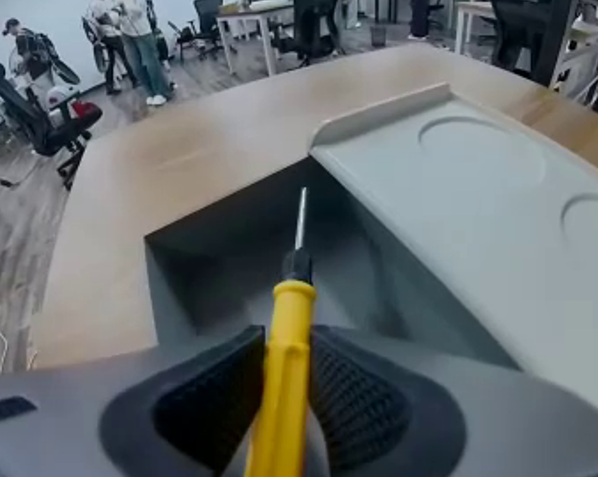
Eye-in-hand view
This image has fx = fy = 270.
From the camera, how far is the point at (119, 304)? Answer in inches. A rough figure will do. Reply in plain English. It's about 8in away.
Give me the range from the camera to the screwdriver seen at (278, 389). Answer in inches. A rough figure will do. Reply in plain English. About 4in from the camera.
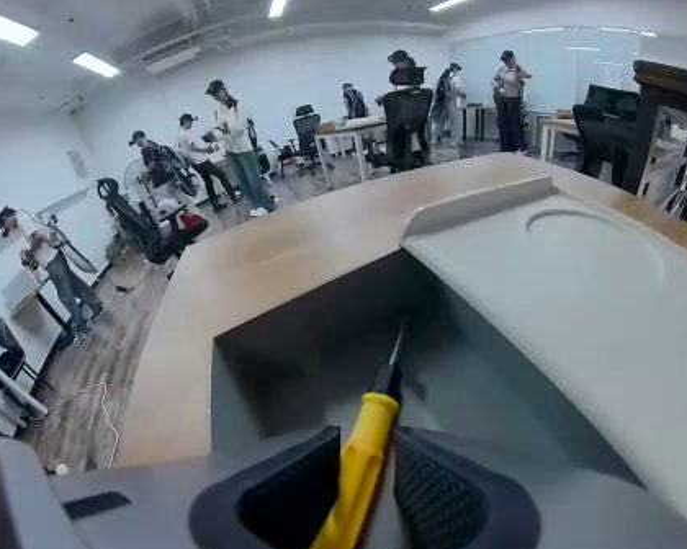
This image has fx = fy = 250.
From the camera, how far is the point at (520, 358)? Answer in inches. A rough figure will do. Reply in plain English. It's about 3in away.
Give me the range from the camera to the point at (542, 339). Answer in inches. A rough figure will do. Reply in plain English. About 3in from the camera.
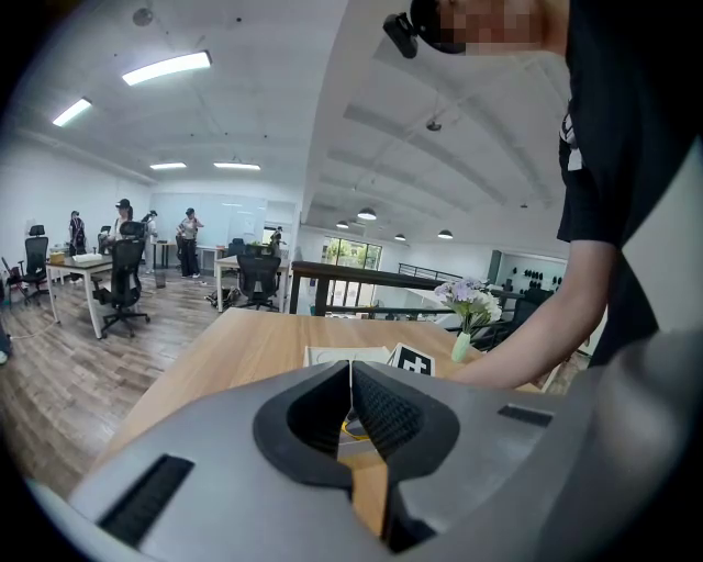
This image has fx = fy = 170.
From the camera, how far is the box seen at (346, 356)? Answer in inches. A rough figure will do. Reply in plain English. It's about 17in away.
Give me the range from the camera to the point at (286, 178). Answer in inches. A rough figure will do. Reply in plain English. About 172in from the camera.
